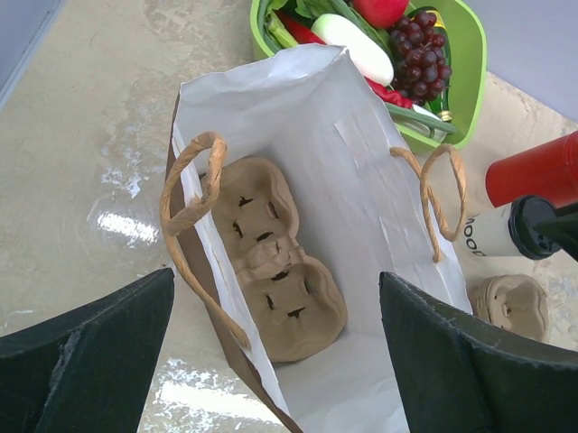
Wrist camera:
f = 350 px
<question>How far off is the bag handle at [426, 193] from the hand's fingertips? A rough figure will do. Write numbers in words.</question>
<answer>One hundred two millimetres.</answer>
